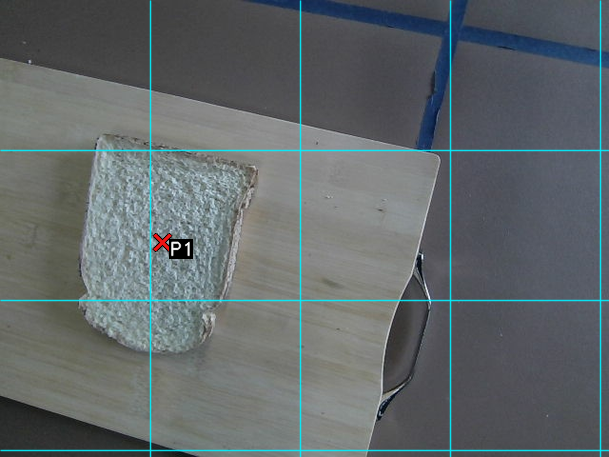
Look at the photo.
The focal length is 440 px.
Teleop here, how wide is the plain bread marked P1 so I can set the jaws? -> ~107 millimeters
